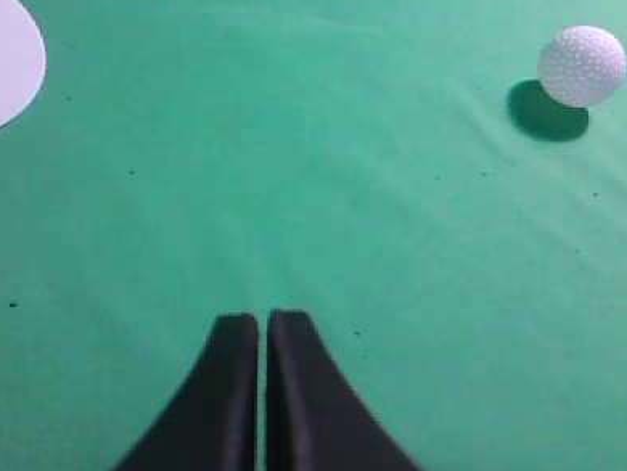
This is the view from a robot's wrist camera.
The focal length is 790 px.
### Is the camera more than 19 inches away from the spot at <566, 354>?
No.

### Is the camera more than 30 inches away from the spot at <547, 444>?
No.

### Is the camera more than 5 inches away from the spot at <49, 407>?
Yes.

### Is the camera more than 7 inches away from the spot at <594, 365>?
Yes.

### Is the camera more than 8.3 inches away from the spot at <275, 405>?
No.

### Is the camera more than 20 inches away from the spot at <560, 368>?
No.

